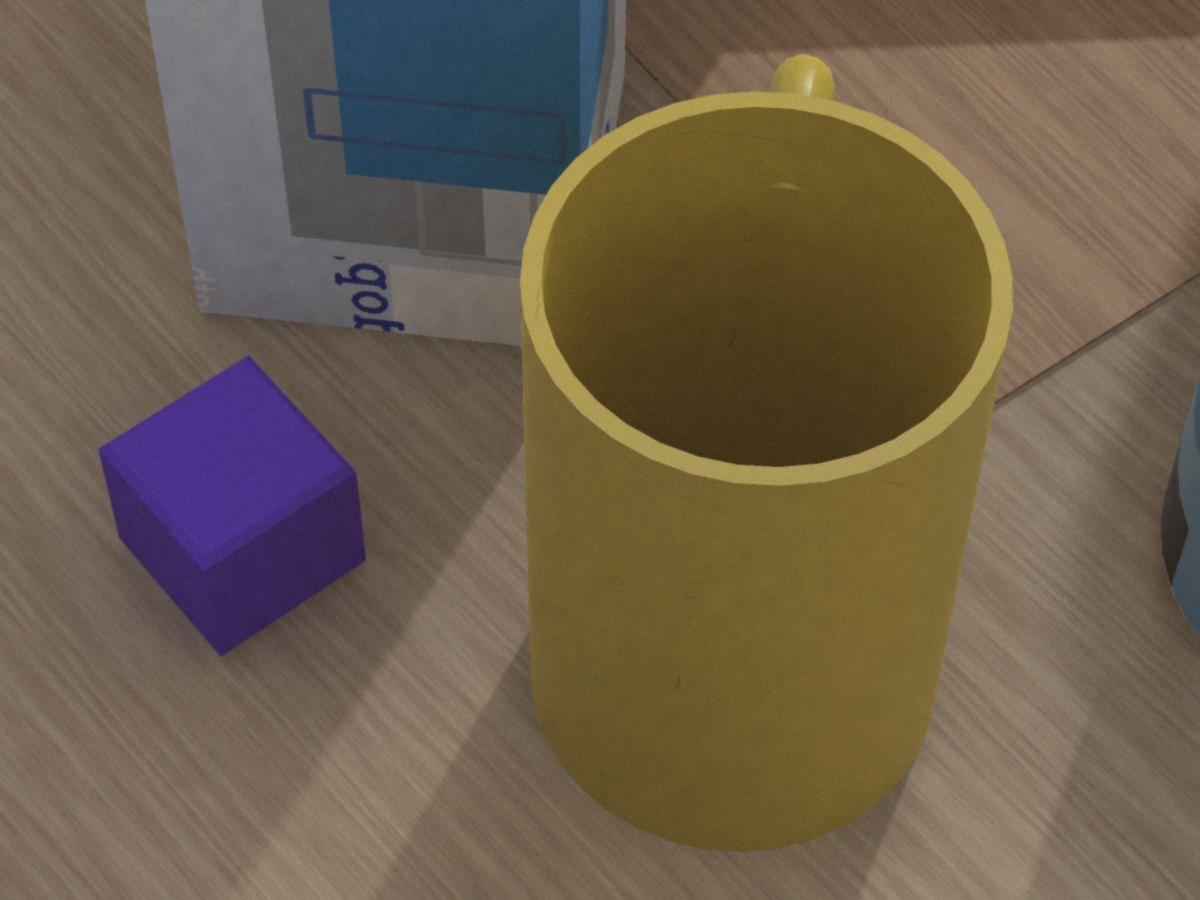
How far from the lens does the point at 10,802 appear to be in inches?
19.91

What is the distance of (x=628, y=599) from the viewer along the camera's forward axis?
44.5cm

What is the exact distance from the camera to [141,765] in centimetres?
51.0

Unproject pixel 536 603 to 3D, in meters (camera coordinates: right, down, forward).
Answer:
(-0.010, 0.025, 0.483)

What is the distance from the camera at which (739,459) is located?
0.524m

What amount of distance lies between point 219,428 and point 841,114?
128 millimetres

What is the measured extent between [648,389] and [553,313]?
0.052 m

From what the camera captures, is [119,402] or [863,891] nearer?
[863,891]

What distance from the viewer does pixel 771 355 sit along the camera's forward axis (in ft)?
1.635

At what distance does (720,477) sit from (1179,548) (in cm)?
13.6

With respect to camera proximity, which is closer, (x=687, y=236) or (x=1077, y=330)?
(x=687, y=236)

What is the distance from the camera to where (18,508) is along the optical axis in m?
0.538

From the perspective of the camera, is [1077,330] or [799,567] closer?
[799,567]

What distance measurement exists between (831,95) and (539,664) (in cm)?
10.5

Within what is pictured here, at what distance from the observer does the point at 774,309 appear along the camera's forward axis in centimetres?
48.8

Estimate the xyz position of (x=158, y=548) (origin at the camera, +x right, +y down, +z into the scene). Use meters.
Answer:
(-0.075, 0.017, 0.514)

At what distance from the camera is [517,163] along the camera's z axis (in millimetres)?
514
